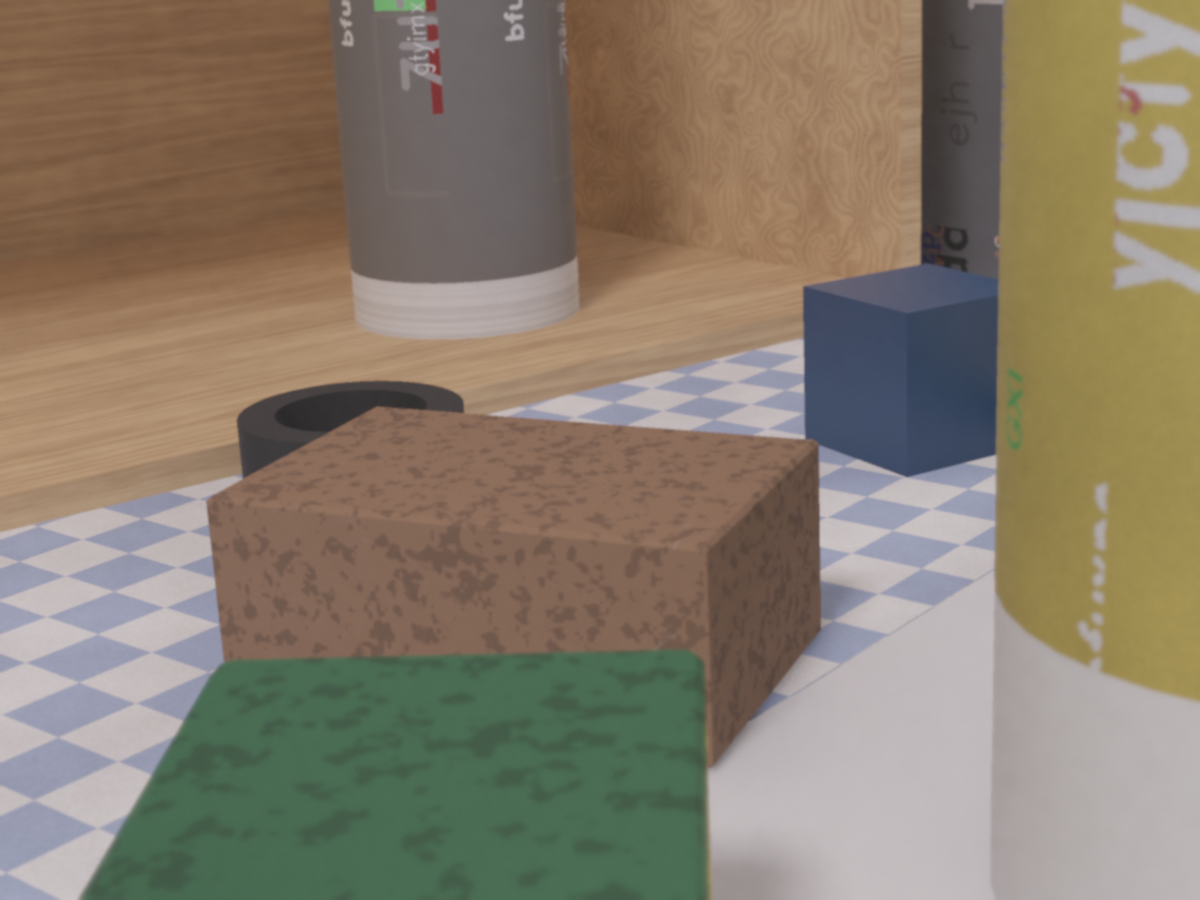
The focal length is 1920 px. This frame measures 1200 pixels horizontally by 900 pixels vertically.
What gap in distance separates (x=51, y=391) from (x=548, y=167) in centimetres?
14.0

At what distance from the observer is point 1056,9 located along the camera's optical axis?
7.74 inches

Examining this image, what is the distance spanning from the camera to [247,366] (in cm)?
49.0

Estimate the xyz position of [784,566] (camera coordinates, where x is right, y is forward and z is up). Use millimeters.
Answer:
(29, 302, -18)

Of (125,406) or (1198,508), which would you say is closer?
(1198,508)

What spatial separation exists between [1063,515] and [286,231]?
19.69 inches

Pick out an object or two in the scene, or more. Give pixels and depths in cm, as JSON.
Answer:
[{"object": "cube", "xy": [903, 367], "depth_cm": 39.7}]

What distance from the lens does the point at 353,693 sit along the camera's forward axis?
21.0cm

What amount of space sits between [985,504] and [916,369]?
0.107ft

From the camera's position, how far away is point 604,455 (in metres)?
0.311

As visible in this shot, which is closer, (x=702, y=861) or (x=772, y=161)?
(x=702, y=861)

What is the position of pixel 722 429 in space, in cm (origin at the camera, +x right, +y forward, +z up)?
(2.8, 44.3, 0.5)

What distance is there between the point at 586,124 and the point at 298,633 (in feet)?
1.223

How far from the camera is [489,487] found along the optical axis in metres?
0.297

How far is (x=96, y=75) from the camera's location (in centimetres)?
65.1

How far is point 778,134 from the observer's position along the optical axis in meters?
0.569

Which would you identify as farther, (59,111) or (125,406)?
(59,111)

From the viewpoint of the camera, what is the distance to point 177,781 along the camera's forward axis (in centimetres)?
19.1
